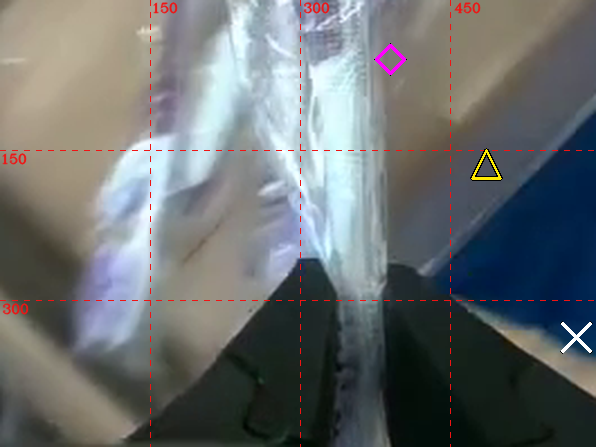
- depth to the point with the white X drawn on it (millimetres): 246
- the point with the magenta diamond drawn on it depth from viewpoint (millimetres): 236
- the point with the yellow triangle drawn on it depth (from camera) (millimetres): 236
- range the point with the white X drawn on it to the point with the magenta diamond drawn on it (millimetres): 112
